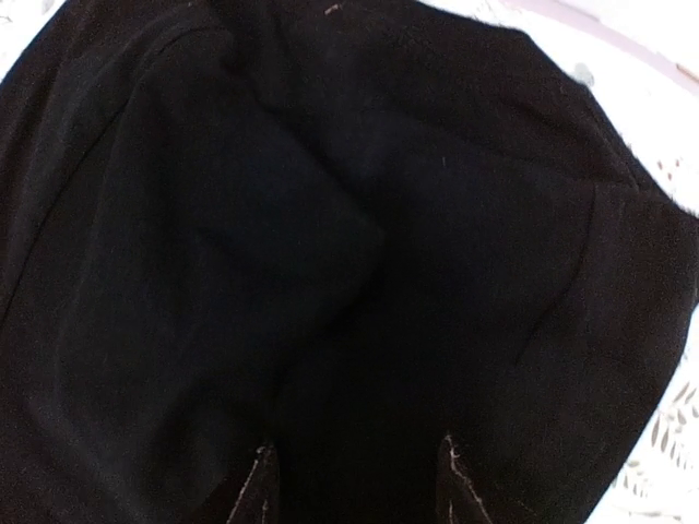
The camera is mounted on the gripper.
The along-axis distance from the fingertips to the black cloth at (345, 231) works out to 0.034 metres.
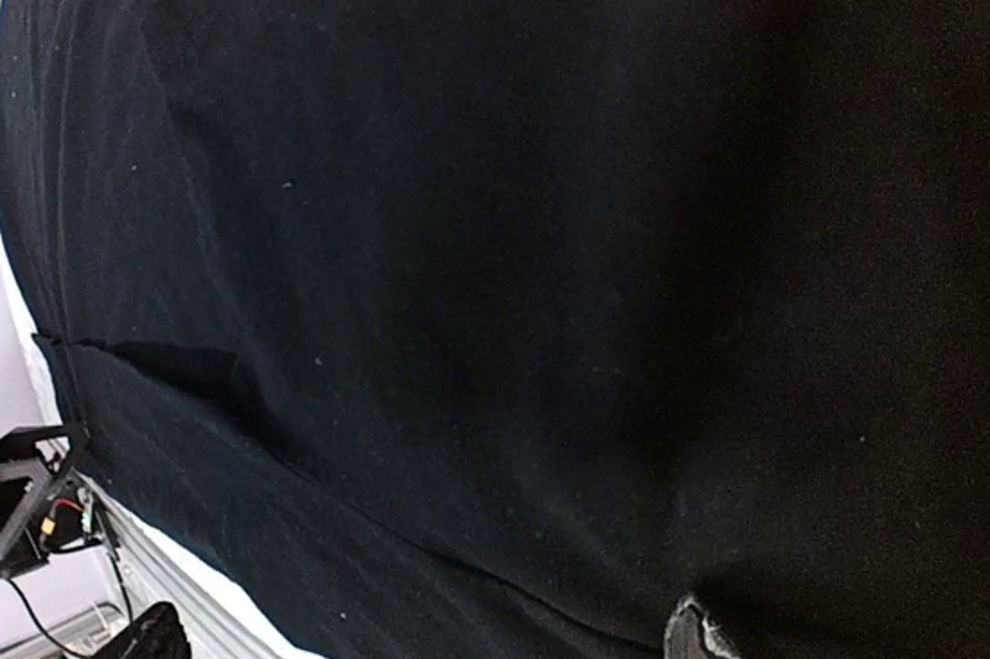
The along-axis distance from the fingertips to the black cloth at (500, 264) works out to 0.036 metres.
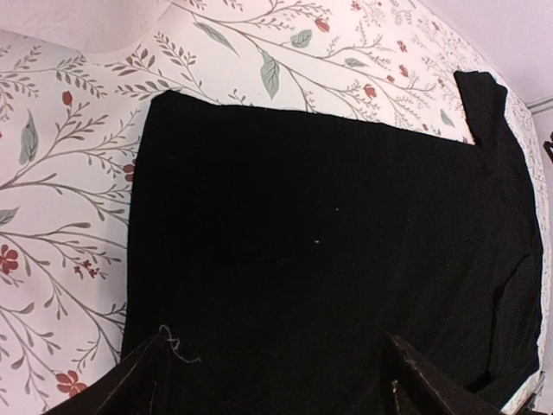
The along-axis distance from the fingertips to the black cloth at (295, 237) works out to 0.093 metres.
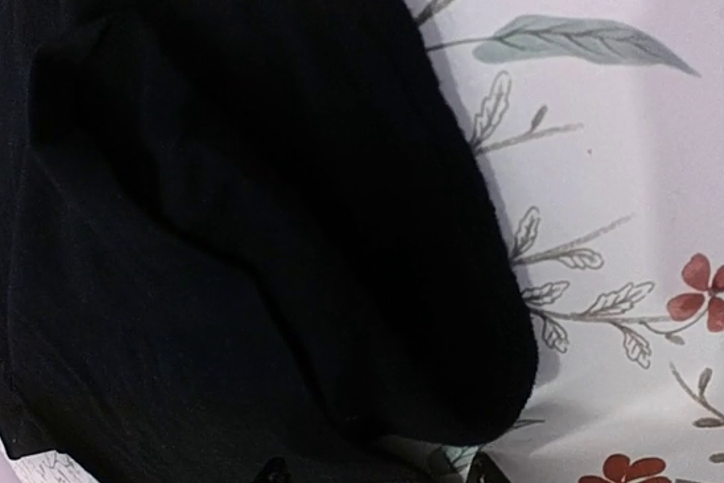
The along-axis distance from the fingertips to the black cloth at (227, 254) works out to 0.022 metres.
